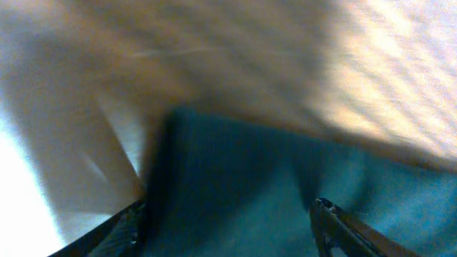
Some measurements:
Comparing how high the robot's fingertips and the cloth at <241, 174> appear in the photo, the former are lower.
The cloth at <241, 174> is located 18 mm from the end effector's fingertips.
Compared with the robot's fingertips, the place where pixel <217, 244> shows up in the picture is lower.
